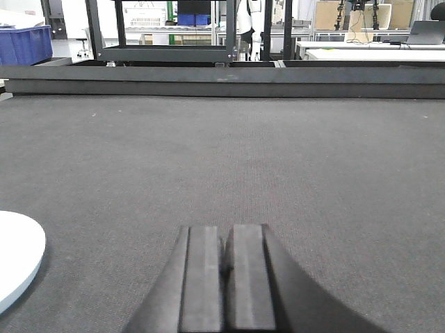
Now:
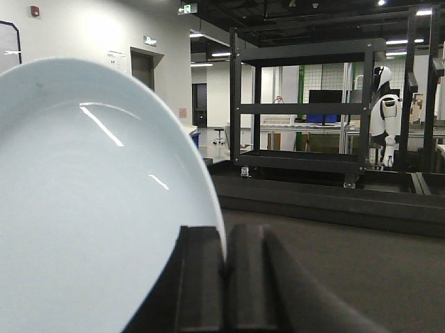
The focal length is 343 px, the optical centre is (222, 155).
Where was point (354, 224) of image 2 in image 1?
[223, 96]
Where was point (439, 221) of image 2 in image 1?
[295, 83]
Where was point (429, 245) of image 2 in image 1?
[287, 104]
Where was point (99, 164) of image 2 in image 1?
out of view
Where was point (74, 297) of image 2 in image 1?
out of view
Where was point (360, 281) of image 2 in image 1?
[226, 132]
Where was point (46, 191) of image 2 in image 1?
out of view
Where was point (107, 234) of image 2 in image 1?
out of view
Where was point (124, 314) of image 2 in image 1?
out of view
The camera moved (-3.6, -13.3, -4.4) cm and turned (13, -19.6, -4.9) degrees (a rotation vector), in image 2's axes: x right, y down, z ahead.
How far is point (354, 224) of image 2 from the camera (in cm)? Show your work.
Match in image 1: (223, 96)
Lens distortion: small
Without the rotation = (223, 96) rotated by (-13, 19.6, 4.9) degrees = (347, 179)
Parallax in y = 179 − 224 = -45 px
Pixels from centre = 179 − 155 = 24 px
Depth = (focal length × move down − pixels from centre × move ahead) ÷ parallax = (343 × (-13.3) − 24 × (-4.4)) ÷ (-45) = (-4561.9 − (-105.6)) ÷ (-45) = -4456.3 ÷ (-45) = 99.0 cm
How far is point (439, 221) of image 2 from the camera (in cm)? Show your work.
Match in image 1: (295, 83)
Lens distortion: small
Without the rotation = (295, 83) rotated by (-13, 19.6, 4.9) degrees = (434, 171)
Parallax in y = 171 − 221 = -50 px
Pixels from centre = 171 − 155 = 16 px
Depth = (focal length × move down − pixels from centre × move ahead) ÷ parallax = (343 × (-13.3) − 16 × (-4.4)) ÷ (-50) = (-4561.9 − (-70.4)) ÷ (-50) = -4491.5 ÷ (-50) = 89.8 cm
